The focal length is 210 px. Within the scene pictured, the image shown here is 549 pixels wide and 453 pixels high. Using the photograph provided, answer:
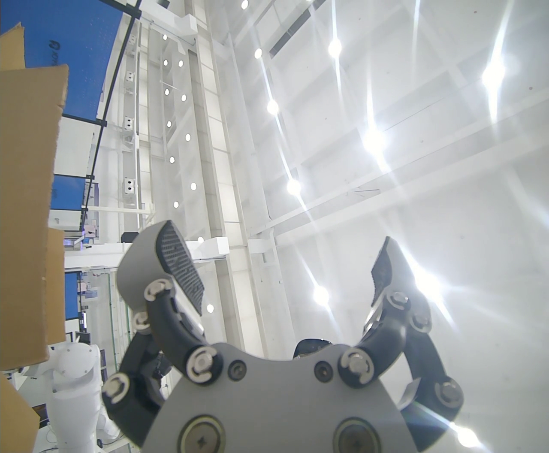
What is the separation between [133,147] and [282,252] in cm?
548.0

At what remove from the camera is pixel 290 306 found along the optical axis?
5003 millimetres

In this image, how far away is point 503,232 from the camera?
282.5cm

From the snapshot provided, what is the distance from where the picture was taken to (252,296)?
17.796ft

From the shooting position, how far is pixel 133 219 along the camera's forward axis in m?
5.687

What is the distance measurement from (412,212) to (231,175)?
4.409 metres

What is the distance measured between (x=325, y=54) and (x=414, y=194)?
3389mm

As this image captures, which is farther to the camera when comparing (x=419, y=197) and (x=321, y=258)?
(x=321, y=258)

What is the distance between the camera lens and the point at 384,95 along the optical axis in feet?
11.621

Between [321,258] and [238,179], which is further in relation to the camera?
[238,179]

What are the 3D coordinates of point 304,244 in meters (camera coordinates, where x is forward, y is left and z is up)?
(4.684, -0.559, -0.420)

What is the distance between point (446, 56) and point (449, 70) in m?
0.246

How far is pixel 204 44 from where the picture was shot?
582.4cm

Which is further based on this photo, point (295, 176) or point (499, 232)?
point (295, 176)

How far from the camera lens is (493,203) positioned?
287.0 centimetres

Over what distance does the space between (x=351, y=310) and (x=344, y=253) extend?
3.857 ft

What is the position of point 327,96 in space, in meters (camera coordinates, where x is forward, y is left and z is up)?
(4.148, -0.954, 2.671)

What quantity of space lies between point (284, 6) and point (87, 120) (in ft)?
17.131

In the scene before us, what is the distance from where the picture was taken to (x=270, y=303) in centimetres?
524.8

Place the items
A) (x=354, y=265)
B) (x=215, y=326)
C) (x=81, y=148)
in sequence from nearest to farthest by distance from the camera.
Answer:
1. (x=81, y=148)
2. (x=354, y=265)
3. (x=215, y=326)

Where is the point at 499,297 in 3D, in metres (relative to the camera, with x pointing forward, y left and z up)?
(2.894, -3.403, -1.117)

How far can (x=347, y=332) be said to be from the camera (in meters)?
4.193

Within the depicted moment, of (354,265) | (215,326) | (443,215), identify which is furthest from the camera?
(215,326)
